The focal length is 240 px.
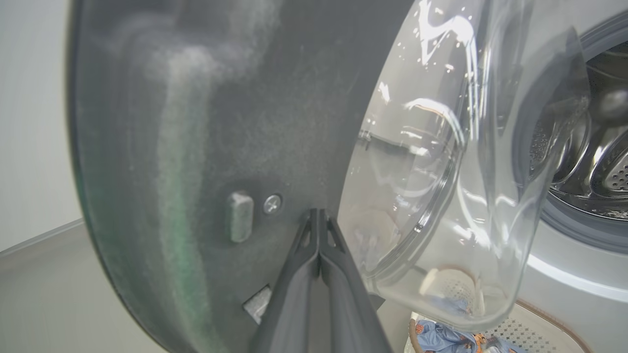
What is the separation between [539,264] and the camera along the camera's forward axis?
418 millimetres

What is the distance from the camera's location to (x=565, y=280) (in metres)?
0.398

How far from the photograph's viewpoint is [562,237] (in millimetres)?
388

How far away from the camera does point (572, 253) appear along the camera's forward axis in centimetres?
38.3
